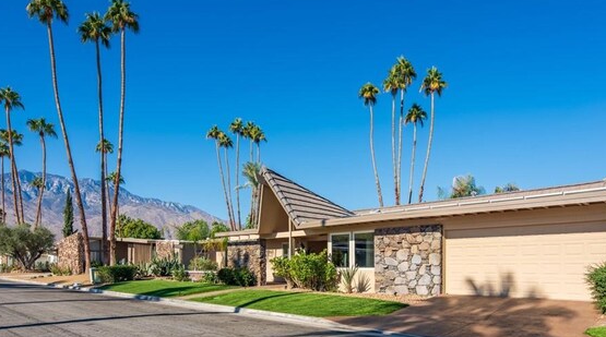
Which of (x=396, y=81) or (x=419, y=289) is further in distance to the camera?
(x=396, y=81)

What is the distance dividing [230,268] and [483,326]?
16593mm

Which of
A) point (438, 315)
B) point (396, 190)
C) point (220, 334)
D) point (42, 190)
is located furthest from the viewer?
point (42, 190)

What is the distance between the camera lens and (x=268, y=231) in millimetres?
27097

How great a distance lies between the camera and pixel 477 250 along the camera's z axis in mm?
18349

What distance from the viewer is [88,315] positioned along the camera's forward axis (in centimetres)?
1719

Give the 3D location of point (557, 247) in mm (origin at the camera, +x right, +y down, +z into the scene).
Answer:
(7553, 2337, 16336)

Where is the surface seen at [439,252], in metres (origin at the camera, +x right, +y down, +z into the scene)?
(4.77, 2.95, 19.13)

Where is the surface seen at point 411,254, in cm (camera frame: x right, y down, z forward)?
(396, 316, 2000)

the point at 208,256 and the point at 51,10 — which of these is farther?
the point at 208,256

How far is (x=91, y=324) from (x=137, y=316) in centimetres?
215

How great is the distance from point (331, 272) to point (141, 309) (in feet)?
25.2

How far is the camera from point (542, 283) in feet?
54.5

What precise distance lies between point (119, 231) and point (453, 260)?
5930 centimetres

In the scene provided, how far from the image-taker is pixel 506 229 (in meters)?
17.6

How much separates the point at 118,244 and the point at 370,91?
29.3 meters

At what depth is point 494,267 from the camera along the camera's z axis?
704 inches

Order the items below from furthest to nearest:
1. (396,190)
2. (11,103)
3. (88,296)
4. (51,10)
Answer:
(11,103), (396,190), (51,10), (88,296)

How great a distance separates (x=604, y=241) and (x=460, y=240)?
4.60 m

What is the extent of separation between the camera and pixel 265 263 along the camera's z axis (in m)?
27.7

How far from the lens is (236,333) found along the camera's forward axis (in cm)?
1341

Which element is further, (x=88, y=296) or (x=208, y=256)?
(x=208, y=256)

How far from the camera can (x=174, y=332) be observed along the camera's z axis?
13.5 meters
